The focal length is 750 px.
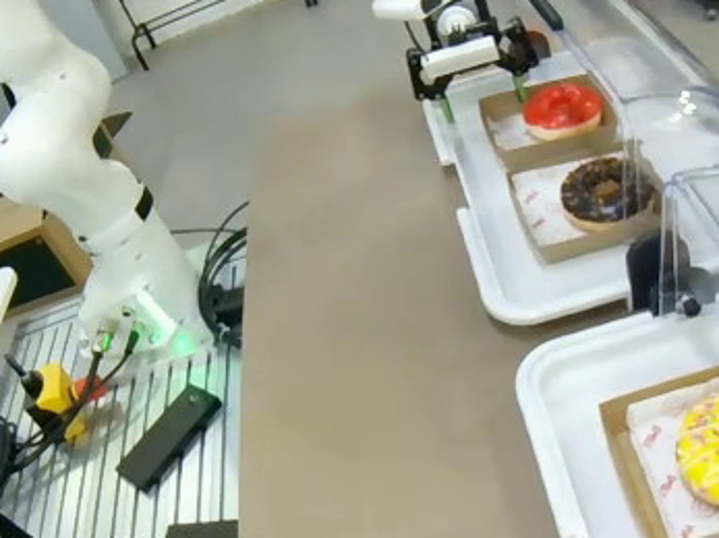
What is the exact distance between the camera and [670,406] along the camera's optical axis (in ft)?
1.732

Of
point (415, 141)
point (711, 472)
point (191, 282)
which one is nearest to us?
point (711, 472)

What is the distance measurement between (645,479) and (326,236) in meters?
0.471

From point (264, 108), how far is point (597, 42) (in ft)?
8.732

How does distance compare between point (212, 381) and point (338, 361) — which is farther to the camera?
point (212, 381)

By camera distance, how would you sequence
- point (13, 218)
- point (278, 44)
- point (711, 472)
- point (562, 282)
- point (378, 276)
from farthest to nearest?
point (278, 44)
point (13, 218)
point (378, 276)
point (562, 282)
point (711, 472)

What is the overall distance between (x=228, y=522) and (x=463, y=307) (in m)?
0.346

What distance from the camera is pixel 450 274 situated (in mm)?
746

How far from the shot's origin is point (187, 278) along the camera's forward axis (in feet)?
3.466

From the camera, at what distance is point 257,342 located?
768 millimetres

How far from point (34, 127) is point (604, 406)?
670 mm

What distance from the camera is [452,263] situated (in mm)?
755

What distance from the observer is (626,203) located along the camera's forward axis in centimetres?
69.7

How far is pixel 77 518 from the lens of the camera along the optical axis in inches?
33.99

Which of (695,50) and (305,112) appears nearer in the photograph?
(305,112)

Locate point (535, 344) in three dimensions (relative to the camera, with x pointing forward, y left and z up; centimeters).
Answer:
(64.5, -15.4, -6.5)

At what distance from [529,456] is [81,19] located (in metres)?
4.024

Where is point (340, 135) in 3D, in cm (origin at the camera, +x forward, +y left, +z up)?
(102.2, 2.7, 18.3)

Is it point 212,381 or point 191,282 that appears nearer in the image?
point 212,381

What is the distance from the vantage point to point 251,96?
331.3 cm

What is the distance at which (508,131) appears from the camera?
0.885 meters

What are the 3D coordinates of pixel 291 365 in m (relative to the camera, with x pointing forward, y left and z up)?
(0.726, 0.067, -0.093)

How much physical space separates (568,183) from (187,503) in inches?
21.82
